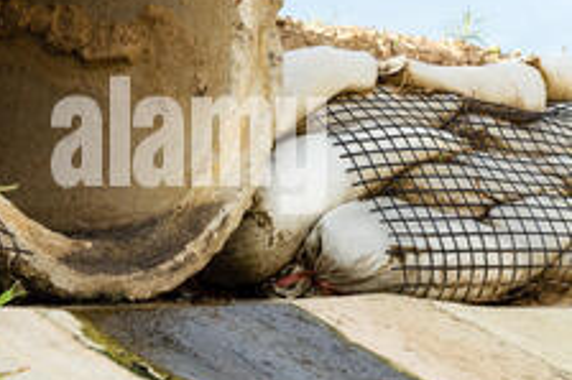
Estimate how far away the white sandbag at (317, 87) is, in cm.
402.0
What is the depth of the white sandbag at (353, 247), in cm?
369.9
